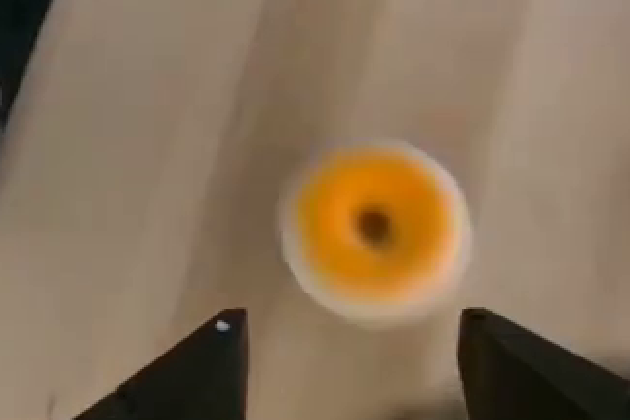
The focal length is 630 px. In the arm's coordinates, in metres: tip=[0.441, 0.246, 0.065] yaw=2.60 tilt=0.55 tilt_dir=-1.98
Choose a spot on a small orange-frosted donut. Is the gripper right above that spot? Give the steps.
Small orange-frosted donut: at (373, 231)
Spot straight below the gripper: (365, 347)
Error right in the picture: about 0.002 m
Error up in the picture: about 0.028 m
Picture right, in the arm's axes = (cos(yaw), sin(yaw)) = (cos(2.60), sin(2.60)) = (-0.857, 0.516)
Picture up, in the arm's axes = (-sin(yaw), cos(yaw)) = (-0.516, -0.857)
Move = error right * picture right + error up * picture up = 0.002 * (-0.857, 0.516) + 0.028 * (-0.516, -0.857) = (-0.016, -0.023) m
Goal = tip + move = (0.441, 0.246) + (-0.016, -0.023) = (0.425, 0.223) m
Length of the move = sqrt((-0.016)^2 + (-0.023)^2) = 0.028 m
Lined up (within 0.02 m)? 0.028 >= 0.02, so no
